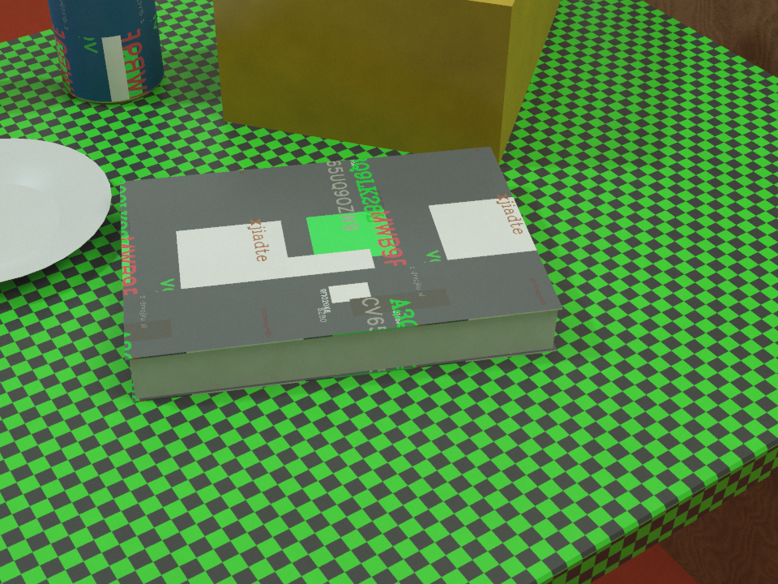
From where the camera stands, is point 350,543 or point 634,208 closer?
point 350,543

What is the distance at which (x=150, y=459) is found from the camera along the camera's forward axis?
61.5 cm

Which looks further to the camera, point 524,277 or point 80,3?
point 80,3

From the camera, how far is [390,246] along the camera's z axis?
0.699 meters

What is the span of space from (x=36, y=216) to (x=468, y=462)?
33.1 centimetres

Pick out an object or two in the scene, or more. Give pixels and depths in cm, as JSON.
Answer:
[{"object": "book", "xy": [327, 272], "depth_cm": 68.0}]

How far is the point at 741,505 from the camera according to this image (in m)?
1.406

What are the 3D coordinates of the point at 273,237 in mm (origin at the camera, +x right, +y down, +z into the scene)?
(-68, -32, 704)

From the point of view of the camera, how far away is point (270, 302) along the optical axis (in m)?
0.660

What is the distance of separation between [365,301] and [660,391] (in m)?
0.169

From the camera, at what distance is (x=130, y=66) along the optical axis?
2.805 ft

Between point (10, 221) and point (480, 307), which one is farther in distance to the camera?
point (10, 221)

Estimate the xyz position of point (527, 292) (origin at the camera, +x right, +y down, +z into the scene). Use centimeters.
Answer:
(7.7, 0.0, 66.9)

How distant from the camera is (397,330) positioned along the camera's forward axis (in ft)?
2.131

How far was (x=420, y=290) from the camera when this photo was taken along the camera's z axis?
66.9 centimetres

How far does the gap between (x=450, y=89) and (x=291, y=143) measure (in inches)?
4.83

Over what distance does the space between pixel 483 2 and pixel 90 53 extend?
0.285 meters

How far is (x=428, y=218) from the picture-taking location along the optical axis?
28.35 inches
